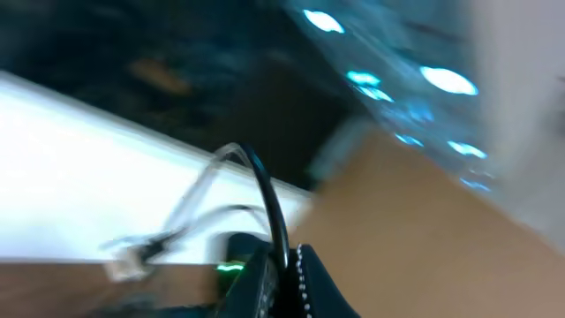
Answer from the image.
Find the depth of the spot at pixel x=194, y=117. Reply in plain English.

Its depth is about 0.725 m.

Give me the depth of the spot at pixel x=50, y=14. Reply in plain English.

Around 0.487 m.

which one is more distant the spot at pixel x=12, y=246 or the spot at pixel x=372, y=220
Reply in plain English.

The spot at pixel x=372, y=220 lies farther out.

Which is nearer in depth, the spot at pixel x=266, y=132 or the spot at pixel x=90, y=97? Reply in plain English.

The spot at pixel x=90, y=97 sits closer.

Determine whether the spot at pixel x=265, y=116 is positioned at a distance of less than 2 m from the camera. (Y/N)

Y

